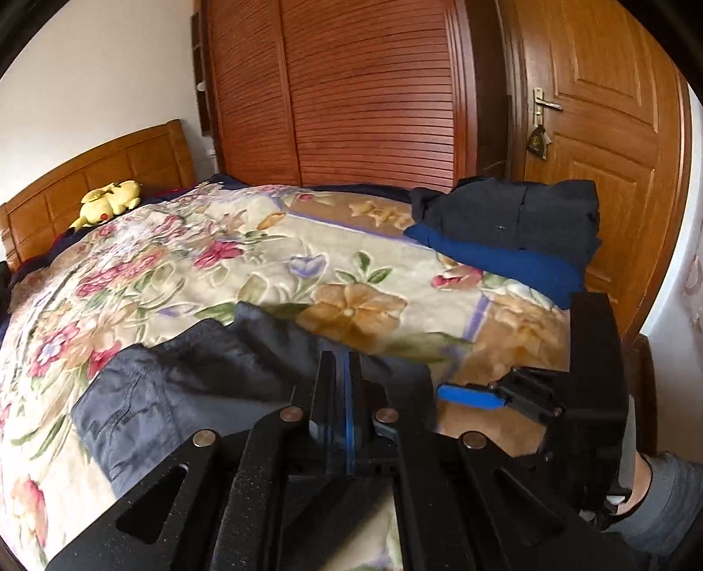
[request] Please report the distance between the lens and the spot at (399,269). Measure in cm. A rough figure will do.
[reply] 50 centimetres
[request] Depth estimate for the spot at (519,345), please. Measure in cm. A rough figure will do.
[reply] 31 centimetres
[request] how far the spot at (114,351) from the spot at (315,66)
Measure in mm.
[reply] 1009 millimetres
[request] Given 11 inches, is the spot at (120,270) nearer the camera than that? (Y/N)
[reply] N
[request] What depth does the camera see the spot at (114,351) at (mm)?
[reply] 359 millimetres
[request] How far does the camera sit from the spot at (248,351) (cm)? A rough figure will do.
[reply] 27 centimetres
